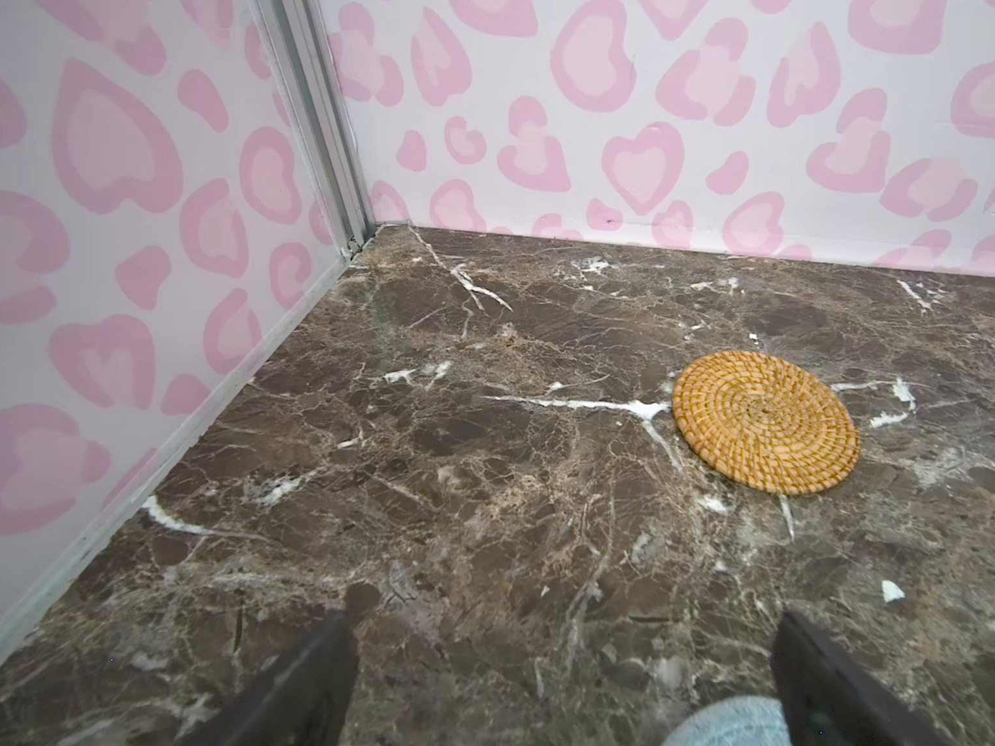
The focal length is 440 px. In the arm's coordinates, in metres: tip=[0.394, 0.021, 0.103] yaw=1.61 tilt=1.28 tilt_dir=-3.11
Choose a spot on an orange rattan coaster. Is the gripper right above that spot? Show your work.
Orange rattan coaster: pixel (764, 422)
Where the gripper would land: (551, 740)
Error right in the picture ≈ 0.127 m
Error up in the picture ≈ 0.140 m
Picture right, in the arm's axes = (cos(yaw), sin(yaw)) = (cos(1.61), sin(1.61)) = (-0.039, 0.999)
Picture up, in the arm's axes = (-sin(yaw), cos(yaw)) = (-0.999, -0.039)
Move = error right × picture right + error up × picture up = 0.127 × (-0.039, 0.999) + 0.140 × (-0.999, -0.039) = (-0.145, 0.121) m
Target = tip + move = (0.394, 0.021) + (-0.145, 0.121) = (0.249, 0.142) m
Length of the move = √((-0.145)² + 0.121²) = 0.189 m
Lined up (within 0.02 m)? 0.189 ≥ 0.02, so no
